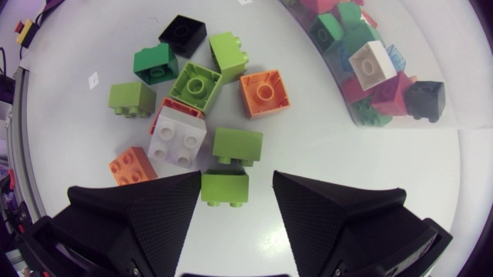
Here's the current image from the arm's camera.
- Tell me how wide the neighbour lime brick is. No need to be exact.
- Roughly 2 cm.
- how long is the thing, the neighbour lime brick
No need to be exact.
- Roughly 3 cm.
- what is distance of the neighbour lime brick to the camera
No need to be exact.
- Roughly 11 cm.
